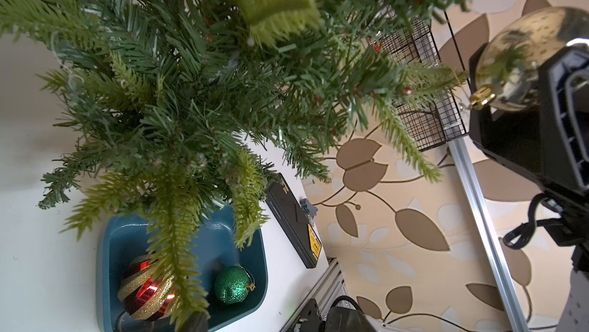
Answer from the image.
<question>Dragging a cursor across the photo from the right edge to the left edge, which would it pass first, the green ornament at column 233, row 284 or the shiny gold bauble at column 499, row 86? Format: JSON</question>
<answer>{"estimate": "the shiny gold bauble"}</answer>
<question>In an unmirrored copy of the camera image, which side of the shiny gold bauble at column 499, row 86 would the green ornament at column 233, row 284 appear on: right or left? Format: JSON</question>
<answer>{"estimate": "left"}</answer>
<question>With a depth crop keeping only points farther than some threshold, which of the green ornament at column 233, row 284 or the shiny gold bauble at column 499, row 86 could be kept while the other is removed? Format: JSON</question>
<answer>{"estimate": "the green ornament"}</answer>
